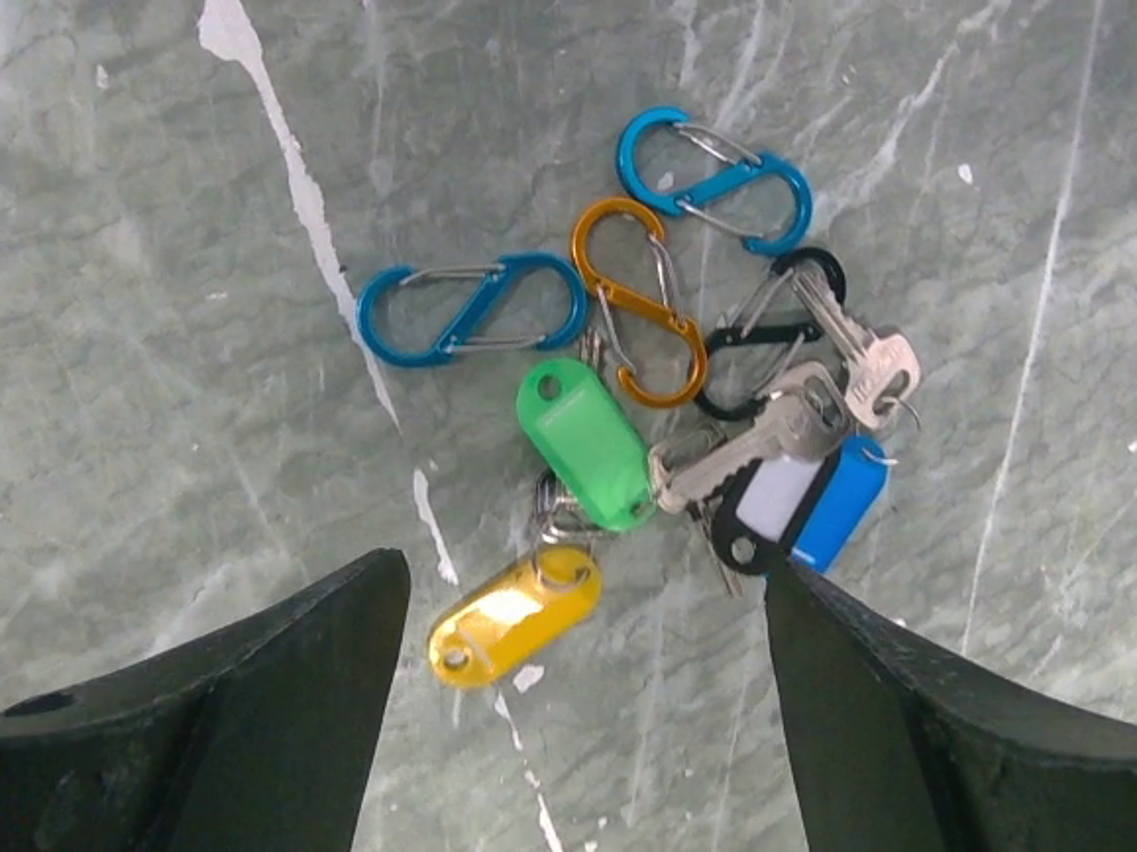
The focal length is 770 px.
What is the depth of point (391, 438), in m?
0.181
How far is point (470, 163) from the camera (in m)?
0.171
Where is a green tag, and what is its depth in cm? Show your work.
Position in the image: (572, 421)
Opposite edges: (535, 367), (644, 521)
Span in the image = sqrt((644 - 535)^2 + (521 - 367)^2) = 189 px
Physical span: about 4.8 cm
Depth = focal length * physical span / span in the image = 770 * 4.8 / 189 = 19.6 cm
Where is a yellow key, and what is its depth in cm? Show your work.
Position in the image: (546, 593)
Opposite edges: (434, 671), (593, 559)
Span in the image = sqrt((593 - 434)^2 + (671 - 559)^2) = 194 px
Physical span: about 4.9 cm
Depth = focal length * physical span / span in the image = 770 * 4.9 / 194 = 19.4 cm
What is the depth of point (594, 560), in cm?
20.2
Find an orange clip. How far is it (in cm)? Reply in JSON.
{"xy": [615, 295], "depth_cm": 18.1}
